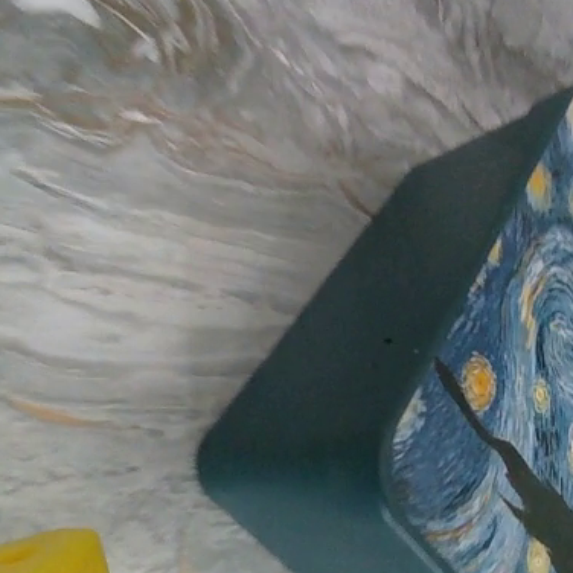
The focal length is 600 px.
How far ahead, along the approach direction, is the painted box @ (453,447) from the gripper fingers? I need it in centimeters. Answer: 3.5
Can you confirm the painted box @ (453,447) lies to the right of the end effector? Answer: yes
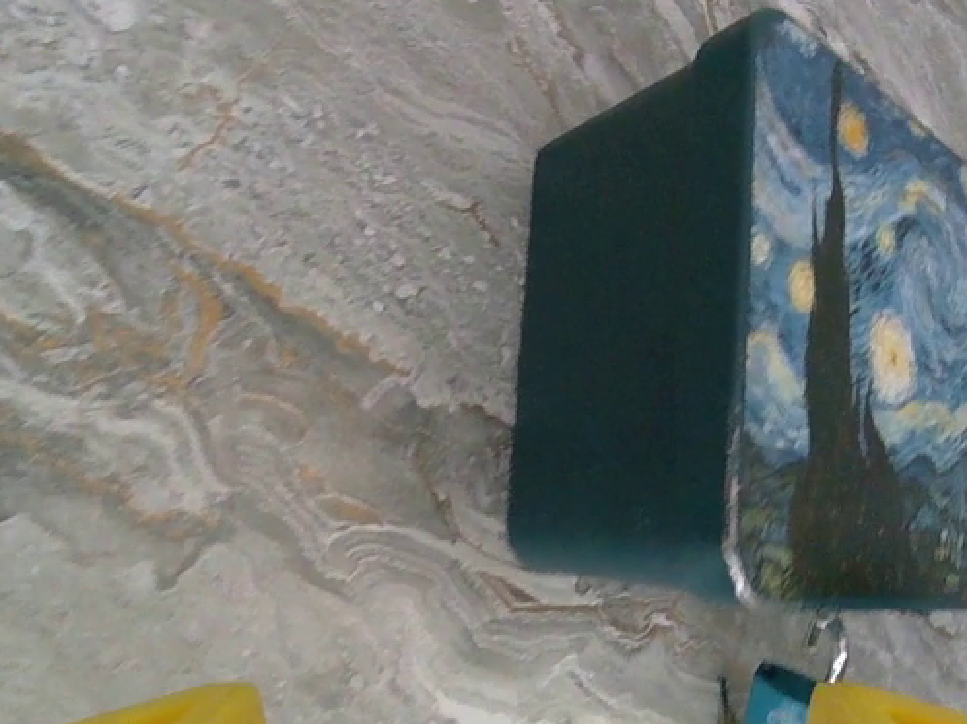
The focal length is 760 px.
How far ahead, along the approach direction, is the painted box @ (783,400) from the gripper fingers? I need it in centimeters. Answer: 6.9
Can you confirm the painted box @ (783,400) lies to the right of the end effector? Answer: yes
